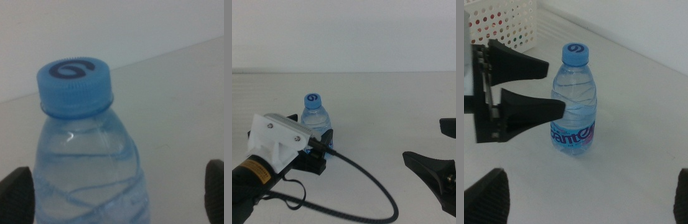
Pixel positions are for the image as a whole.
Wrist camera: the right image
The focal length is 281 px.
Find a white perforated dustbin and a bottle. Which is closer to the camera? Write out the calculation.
White perforated dustbin: pixel (504, 25), depth ~ 54.6 cm
Bottle: pixel (574, 102), depth ~ 34.2 cm
Depths: 34.2 < 54.6
Closer: bottle
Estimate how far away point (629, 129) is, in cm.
45.9
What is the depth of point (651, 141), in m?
0.440
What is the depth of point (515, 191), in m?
0.364
